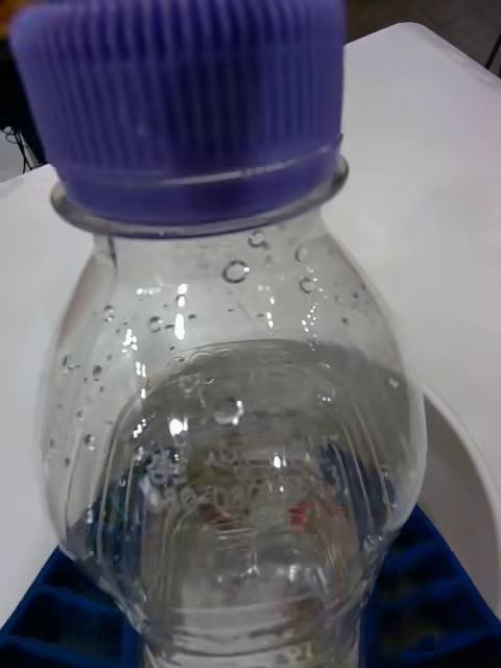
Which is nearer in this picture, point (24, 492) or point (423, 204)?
point (24, 492)

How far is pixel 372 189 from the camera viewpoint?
0.581m

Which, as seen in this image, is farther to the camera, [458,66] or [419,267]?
[458,66]

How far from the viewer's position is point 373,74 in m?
0.708

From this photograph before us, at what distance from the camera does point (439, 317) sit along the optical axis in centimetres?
49.1

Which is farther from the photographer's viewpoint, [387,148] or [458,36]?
[458,36]

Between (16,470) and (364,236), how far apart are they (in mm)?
498

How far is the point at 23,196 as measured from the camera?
0.593 m

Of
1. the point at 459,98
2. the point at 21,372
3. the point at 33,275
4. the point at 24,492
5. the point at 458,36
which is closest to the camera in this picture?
the point at 24,492

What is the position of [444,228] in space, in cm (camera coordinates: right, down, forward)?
(26.8, -14.8, 55.1)

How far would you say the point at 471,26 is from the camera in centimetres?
219.3

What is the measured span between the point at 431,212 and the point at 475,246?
76mm

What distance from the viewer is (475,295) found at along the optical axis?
1.651 feet

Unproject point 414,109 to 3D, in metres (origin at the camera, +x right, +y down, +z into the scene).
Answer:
(0.278, -0.376, 0.668)

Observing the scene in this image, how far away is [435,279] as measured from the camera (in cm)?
51.5

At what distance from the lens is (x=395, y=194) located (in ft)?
1.894

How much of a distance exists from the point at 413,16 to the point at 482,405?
8.635 feet

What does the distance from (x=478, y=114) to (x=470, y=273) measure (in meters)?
0.342

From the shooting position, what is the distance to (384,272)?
51.6 centimetres

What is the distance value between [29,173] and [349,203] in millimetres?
477

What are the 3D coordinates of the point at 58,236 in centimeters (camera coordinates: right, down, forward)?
(-25.7, -13.8, 56.0)

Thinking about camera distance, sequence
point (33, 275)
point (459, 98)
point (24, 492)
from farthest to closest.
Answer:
point (459, 98) > point (33, 275) > point (24, 492)

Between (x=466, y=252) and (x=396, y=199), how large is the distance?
119 mm
